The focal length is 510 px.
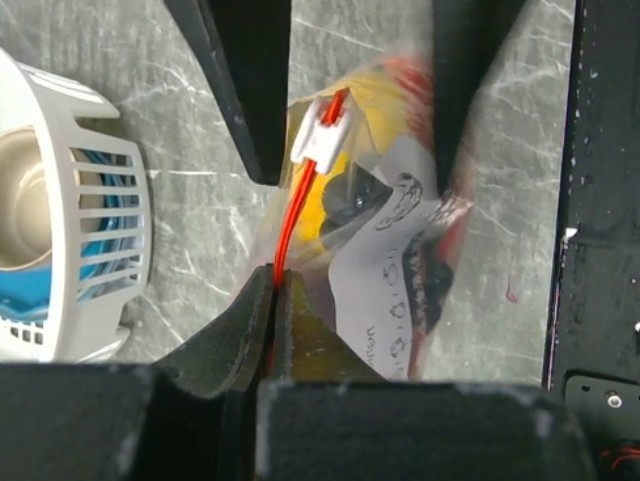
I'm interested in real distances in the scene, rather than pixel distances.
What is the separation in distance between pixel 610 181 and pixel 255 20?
37.1 cm

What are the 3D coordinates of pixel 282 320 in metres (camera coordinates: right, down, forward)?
(-0.008, 0.016, 0.105)

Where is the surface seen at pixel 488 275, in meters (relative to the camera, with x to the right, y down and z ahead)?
(0.148, 0.031, 0.457)

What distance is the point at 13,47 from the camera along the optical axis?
63.1 cm

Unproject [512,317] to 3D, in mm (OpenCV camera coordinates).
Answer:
(167, 67, 454)

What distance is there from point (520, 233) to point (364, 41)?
22.4 centimetres

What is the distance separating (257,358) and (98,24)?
2.028 ft

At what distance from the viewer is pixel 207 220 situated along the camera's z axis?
1.816ft

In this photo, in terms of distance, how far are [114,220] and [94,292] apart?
2.95 inches

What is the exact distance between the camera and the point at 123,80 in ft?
1.885

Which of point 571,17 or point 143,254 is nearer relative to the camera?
point 571,17

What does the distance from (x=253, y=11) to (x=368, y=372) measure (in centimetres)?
10.6

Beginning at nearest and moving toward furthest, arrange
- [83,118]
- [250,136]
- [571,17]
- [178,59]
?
1. [250,136]
2. [571,17]
3. [83,118]
4. [178,59]

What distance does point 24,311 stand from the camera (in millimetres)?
522

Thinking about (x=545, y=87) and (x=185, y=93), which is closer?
(x=545, y=87)

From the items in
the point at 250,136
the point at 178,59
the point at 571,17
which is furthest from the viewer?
the point at 178,59

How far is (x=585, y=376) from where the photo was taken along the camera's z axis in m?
0.434

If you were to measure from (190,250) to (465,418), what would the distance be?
554 mm

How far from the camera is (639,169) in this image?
40.5 cm

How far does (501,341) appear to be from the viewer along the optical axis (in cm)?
45.9

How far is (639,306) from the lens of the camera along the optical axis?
41.5 cm

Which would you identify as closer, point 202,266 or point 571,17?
point 571,17

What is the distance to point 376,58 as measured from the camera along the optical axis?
47.1 centimetres
